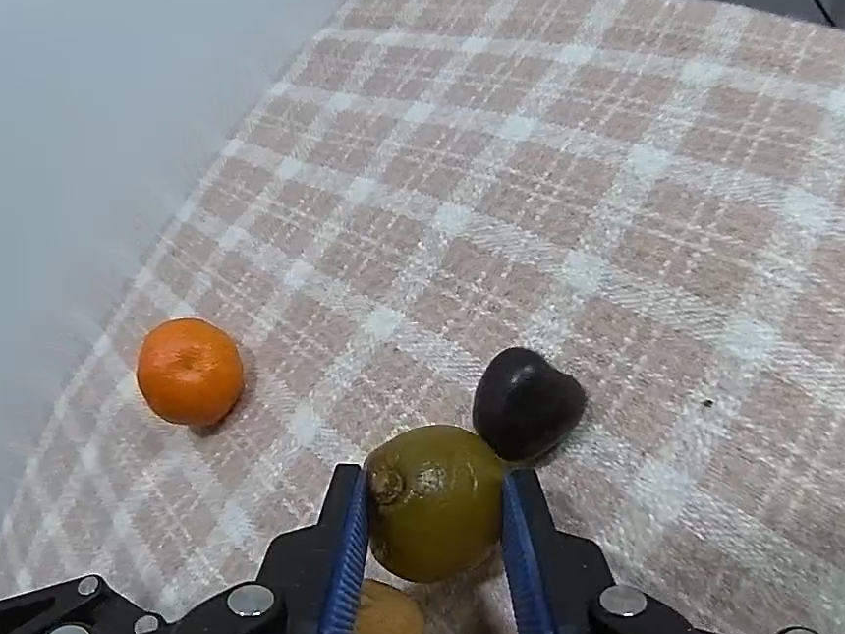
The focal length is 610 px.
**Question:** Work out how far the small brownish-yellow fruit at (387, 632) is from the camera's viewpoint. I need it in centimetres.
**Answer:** 11.3 centimetres

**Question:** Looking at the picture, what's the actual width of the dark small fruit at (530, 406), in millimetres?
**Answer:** 22 millimetres

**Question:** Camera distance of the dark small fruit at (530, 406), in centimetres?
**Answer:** 12.7 centimetres

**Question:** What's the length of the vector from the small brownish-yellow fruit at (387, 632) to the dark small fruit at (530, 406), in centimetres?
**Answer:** 5.6 centimetres

